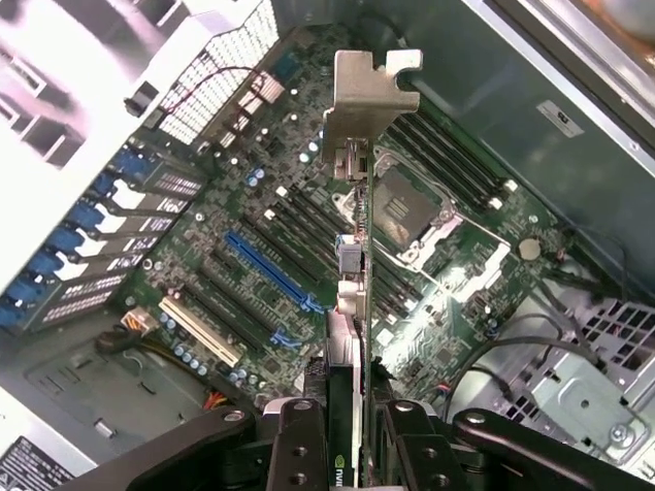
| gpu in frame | yes |
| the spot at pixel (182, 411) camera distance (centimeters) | 32.0 |
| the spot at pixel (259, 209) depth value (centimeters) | 36.3 |
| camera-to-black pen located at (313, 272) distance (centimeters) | not in this picture |
